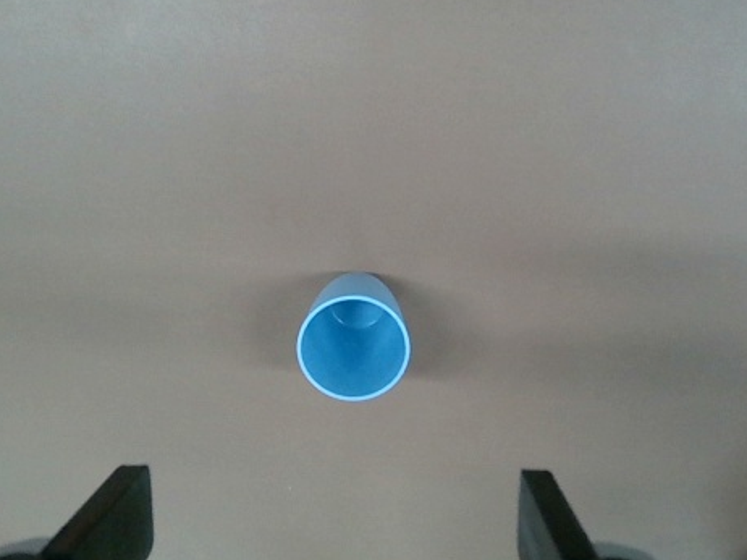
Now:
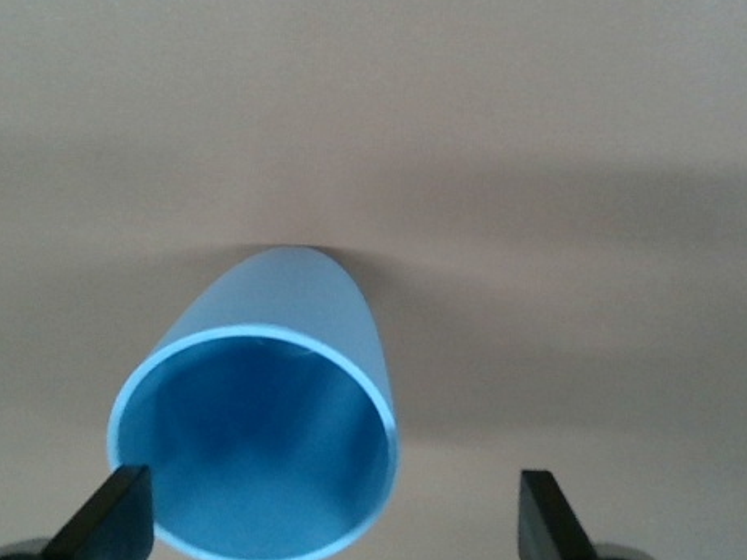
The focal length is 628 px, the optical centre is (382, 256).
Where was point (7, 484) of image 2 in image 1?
[198, 398]
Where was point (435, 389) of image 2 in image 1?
[428, 347]
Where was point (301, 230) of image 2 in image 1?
[363, 264]
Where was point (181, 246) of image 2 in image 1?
[304, 271]
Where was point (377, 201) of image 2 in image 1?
[401, 250]
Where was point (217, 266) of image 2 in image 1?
[321, 281]
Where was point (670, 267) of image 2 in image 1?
[544, 285]
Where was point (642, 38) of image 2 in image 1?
[524, 178]
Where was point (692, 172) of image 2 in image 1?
[551, 239]
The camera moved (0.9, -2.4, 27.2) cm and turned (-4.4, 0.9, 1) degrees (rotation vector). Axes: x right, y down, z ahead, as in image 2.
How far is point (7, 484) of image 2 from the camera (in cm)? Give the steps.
Match in image 1: (198, 398)
Lens distortion: small
With the camera's turn undone = (198, 398) rotated by (4.4, -0.9, -1) degrees = (192, 352)
Shift in x = 192 - 7 = 185 px
Pixels from centre = 192 - 382 = -190 px
Depth = (focal length · move right - pixels from centre · move ahead) / shift = (628 · 0.9 - (-190) · 27.2) / 185 = (565.2 - (-5168)) / 185 = 5733.2 / 185 = 31.0 cm
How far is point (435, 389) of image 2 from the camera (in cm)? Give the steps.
Match in image 1: (428, 347)
Lens distortion: small
With the camera's turn undone = (428, 347) rotated by (4.4, -0.9, -1) degrees = (419, 297)
Shift in y = 297 - 389 = -92 px
Pixels from centre = 297 - 256 = 41 px
Depth = (focal length · move down - pixels from centre · move ahead) / shift = (628 · (-2.4) - 41 · 27.2) / (-92) = (-1507.2 - 1115.2) / (-92) = -2622.4 / (-92) = 28.5 cm
